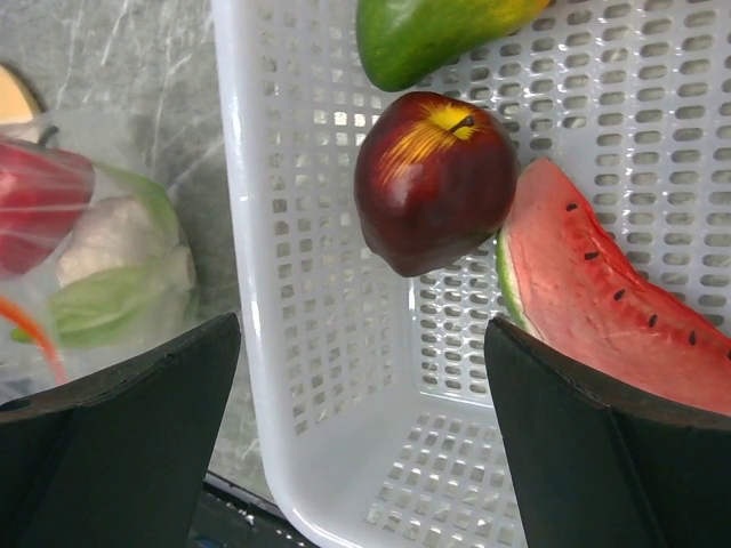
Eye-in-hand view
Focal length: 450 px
> From this vantage point, how far off is pixel (288, 359) (meters)? Leave out the unit.
0.223
> Roughly how far is pixel (448, 47) from pixel (418, 426) in the actual scene (meters)? Leave out the unit.
0.207
> How far off is pixel (272, 121) from pixel (586, 323) (meters)? Leave out the unit.
0.170
> Tell which is farther away: pixel (328, 214) or pixel (418, 426).
pixel (418, 426)
> At what distance from the camera does pixel (272, 121) appear (meters)? Leave out the unit.
0.200
